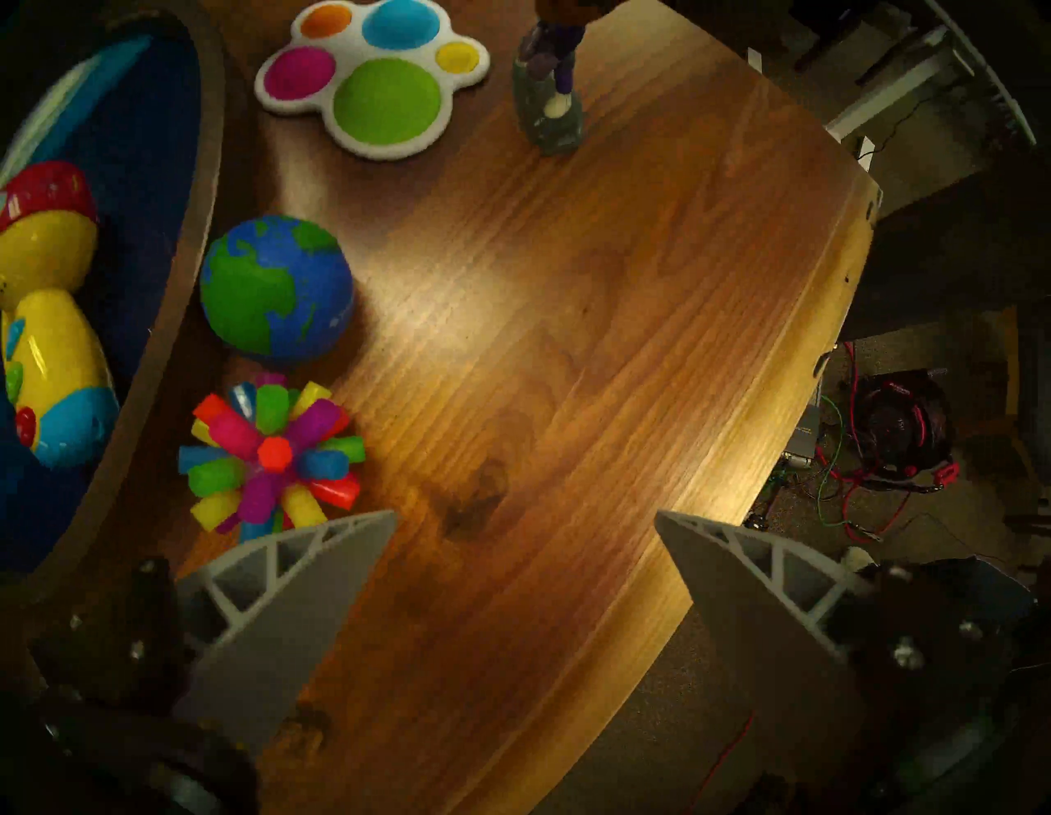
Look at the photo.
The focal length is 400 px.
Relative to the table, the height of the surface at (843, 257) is 0 cm.
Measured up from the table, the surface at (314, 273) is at 5 cm.
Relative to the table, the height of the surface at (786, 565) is 15 cm.
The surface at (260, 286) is 6 cm above the table.
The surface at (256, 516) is 6 cm above the table.
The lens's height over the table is 21 cm.
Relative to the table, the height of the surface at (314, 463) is 5 cm.
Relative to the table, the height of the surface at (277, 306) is 6 cm.
